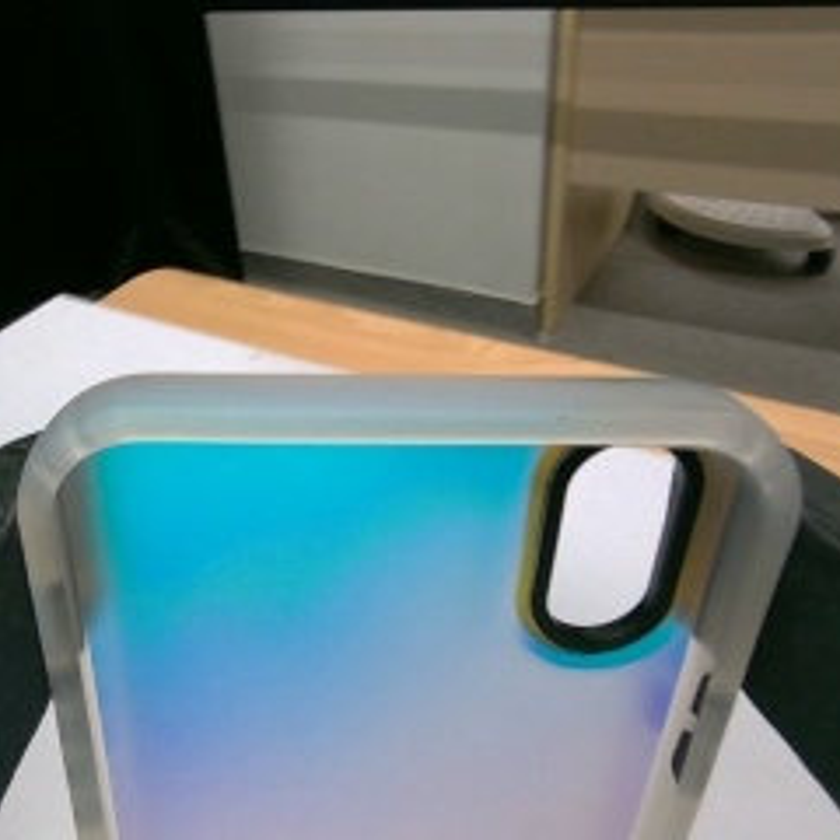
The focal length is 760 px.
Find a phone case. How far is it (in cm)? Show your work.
Position in the image: (330, 680)
Endpoints: (36, 607), (764, 607)
Apparent size = 764 - 36 = 728 px
Physical size: about 7.0 cm
Depth = focal length * physical size / apparent size = 760 * 7.0 / 728 = 7.3 cm
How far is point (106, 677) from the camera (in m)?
0.08
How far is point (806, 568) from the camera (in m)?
0.07
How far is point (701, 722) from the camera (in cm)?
8.0
